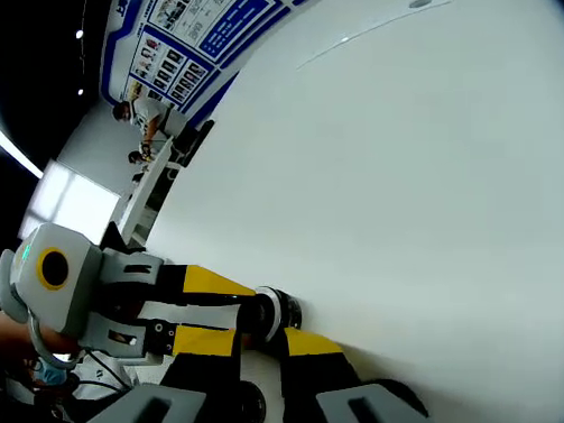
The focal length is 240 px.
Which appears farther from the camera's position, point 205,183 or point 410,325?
point 205,183

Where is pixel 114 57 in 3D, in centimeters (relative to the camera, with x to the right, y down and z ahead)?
(-236.8, -231.4, 227.1)

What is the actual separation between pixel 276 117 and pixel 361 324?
28.3cm

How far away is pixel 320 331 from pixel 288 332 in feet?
0.11

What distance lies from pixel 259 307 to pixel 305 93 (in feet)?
0.87

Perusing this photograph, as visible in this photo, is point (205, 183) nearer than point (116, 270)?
No

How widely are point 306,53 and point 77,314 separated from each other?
1.614 feet

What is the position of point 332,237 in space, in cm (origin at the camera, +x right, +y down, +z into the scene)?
(3.3, 1.6, 15.1)

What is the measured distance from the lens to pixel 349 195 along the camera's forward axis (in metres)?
0.16

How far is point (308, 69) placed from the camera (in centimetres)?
32.3

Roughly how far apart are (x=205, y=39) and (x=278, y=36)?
1.94 metres

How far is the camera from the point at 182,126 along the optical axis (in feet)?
6.82

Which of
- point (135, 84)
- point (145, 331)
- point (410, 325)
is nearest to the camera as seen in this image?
point (410, 325)

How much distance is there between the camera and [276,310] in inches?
4.97

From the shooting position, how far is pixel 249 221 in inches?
9.11

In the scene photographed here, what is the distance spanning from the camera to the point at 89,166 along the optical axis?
3250 mm

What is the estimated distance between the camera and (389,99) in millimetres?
169

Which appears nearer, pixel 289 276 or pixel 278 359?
pixel 278 359

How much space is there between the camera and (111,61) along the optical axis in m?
2.33

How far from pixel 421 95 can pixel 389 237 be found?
116 mm

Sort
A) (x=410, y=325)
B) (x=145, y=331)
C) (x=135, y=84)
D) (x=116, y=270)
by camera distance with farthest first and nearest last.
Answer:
1. (x=135, y=84)
2. (x=116, y=270)
3. (x=145, y=331)
4. (x=410, y=325)

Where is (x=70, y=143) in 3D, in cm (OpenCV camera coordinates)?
(-393.2, -135.4, 298.0)

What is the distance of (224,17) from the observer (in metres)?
1.68
